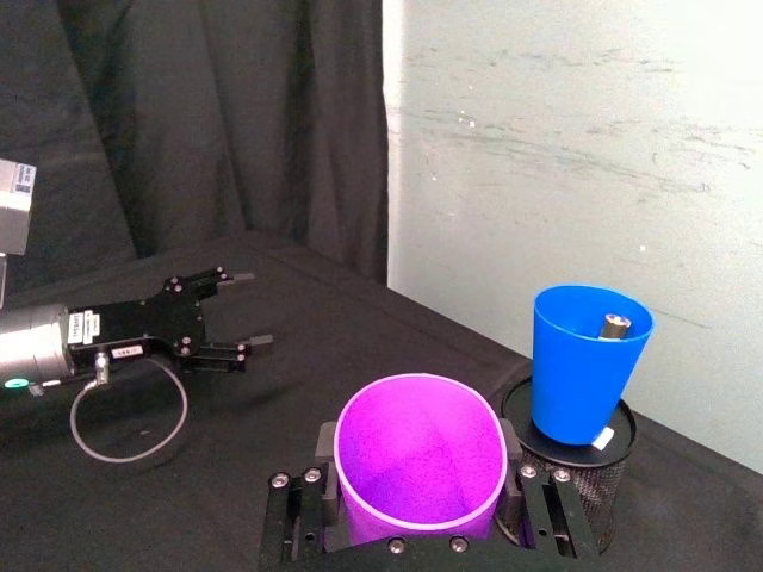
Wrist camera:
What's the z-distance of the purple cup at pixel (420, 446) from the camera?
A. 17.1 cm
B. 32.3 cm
A
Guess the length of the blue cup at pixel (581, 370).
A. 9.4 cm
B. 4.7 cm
A
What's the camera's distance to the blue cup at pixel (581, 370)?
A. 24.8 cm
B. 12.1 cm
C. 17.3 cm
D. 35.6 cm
A
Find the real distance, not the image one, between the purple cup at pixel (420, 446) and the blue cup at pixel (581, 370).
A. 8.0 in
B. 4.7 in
B
